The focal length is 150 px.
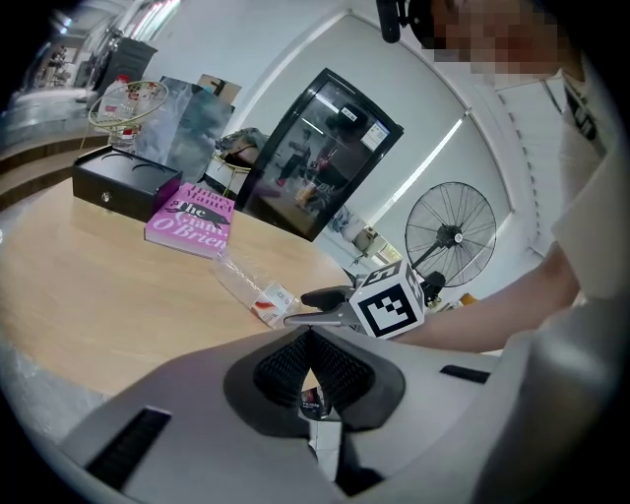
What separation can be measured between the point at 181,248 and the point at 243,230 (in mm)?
195

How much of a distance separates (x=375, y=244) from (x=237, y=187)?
145.0 centimetres

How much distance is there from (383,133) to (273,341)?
68.0 centimetres

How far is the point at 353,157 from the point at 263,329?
0.611 m

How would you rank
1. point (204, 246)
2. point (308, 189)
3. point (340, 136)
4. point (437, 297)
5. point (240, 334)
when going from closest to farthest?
1. point (240, 334)
2. point (204, 246)
3. point (340, 136)
4. point (308, 189)
5. point (437, 297)

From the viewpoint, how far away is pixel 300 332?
9.4 centimetres

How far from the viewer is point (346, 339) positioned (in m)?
0.085

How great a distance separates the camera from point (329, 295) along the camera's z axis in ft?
0.889

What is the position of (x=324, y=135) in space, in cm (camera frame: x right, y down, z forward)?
(4.2, -43.1, 46.1)

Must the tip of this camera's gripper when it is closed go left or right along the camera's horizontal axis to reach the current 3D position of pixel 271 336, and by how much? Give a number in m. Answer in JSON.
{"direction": "left", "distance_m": 0.035}

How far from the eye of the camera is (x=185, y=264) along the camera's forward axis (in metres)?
0.227

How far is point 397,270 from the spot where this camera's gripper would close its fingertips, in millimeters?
105

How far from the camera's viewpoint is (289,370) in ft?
0.254

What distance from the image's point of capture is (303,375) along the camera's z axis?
9.1cm

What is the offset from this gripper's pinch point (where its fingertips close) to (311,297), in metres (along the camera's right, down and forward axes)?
(-0.010, 0.033, 0.175)

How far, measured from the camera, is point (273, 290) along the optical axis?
244 millimetres

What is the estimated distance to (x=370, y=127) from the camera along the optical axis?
431 millimetres

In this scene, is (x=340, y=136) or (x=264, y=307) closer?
(x=264, y=307)

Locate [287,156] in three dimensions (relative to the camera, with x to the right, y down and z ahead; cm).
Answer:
(-9.4, -37.1, 50.6)

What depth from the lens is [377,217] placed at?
1.575m

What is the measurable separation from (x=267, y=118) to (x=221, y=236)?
1.516 metres

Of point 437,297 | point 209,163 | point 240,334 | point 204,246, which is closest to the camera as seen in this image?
point 240,334

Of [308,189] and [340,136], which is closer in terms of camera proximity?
[340,136]

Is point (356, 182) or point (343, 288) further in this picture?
point (356, 182)

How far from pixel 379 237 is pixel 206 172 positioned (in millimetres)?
1929

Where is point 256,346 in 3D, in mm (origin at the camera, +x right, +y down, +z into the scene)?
(-32, 52, 74)

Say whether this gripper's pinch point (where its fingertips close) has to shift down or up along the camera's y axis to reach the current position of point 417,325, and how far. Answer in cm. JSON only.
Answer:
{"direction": "down", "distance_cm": 2.5}
